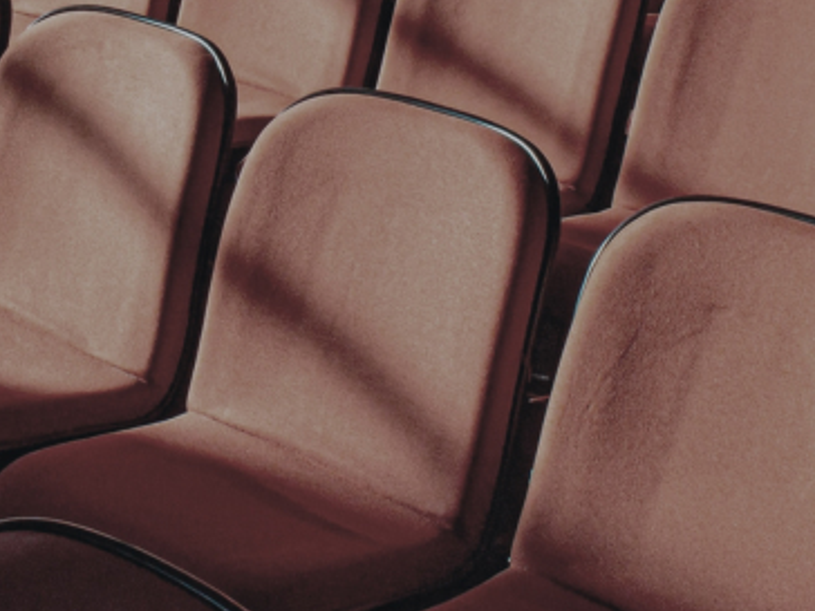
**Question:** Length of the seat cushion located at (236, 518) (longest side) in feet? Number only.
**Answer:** 1.7

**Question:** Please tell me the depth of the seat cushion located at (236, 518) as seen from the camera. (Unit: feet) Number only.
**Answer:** 8.3

